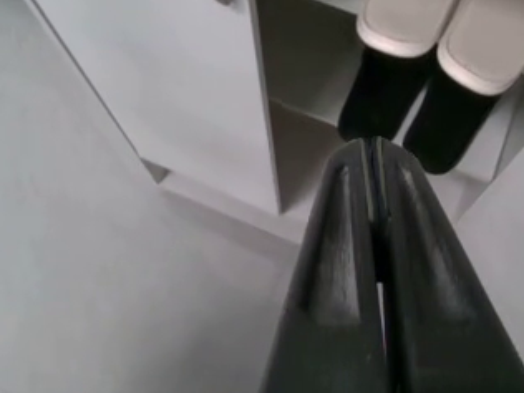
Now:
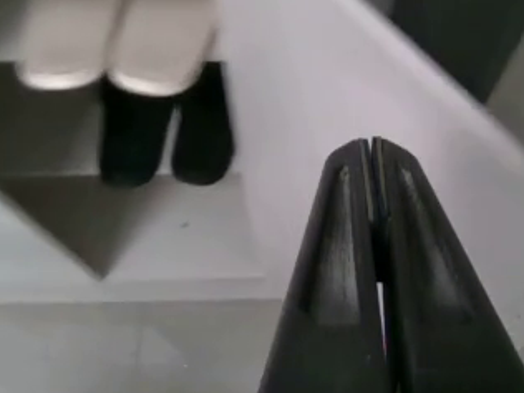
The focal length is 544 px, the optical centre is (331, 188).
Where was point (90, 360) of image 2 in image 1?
[241, 278]
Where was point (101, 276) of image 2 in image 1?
[282, 210]
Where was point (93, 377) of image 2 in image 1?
[239, 293]
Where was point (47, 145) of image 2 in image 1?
[298, 82]
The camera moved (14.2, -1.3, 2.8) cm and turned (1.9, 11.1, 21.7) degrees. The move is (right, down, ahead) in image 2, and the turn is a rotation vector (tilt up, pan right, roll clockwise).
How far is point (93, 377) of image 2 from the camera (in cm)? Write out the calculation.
In image 1: (239, 293)
Lens distortion: small
Corrected for the turn = (239, 293) rotated by (-1.9, -11.1, -21.7) degrees = (180, 365)
Disparity in x = 180 - 93 = 87 px
Pixels from centre = 180 - 331 = -151 px
Depth = (focal length * move right - pixels from centre * move ahead) / disparity = (544 * 14.2 - (-151) * 2.8) / 87 = (7724.8 - (-422.8)) / 87 = 8147.6 / 87 = 93.7 cm
